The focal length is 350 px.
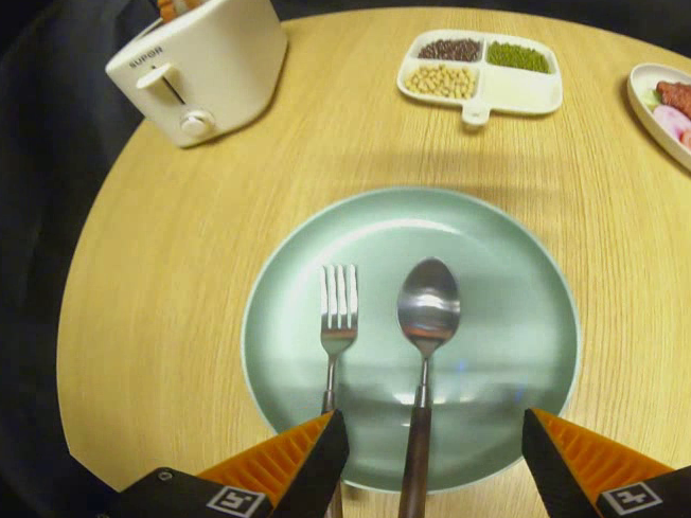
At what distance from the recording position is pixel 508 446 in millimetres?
158

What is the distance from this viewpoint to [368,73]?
0.34 meters

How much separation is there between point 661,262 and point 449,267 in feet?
0.56

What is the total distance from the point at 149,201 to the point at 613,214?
1.489 ft

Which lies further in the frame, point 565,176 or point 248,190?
point 248,190

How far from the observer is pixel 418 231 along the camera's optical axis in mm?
235

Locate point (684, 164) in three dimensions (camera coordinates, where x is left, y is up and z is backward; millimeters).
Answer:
(-298, 112, -194)

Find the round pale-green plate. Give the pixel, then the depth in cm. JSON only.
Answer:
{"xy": [510, 307], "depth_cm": 20.0}

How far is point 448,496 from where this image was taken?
6.56 inches

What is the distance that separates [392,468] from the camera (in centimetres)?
17.5

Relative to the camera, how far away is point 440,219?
0.23 metres

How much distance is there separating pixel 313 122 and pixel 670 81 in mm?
441

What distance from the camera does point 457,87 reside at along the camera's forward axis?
0.922 ft

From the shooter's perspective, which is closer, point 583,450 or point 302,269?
point 583,450

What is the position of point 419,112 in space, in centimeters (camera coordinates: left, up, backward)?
(-6.1, 15.9, -29.7)

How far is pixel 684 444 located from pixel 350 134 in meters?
0.41

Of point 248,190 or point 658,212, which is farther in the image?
point 248,190

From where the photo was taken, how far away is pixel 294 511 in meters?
0.08

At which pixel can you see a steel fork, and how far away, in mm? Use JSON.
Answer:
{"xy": [337, 329], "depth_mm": 224}
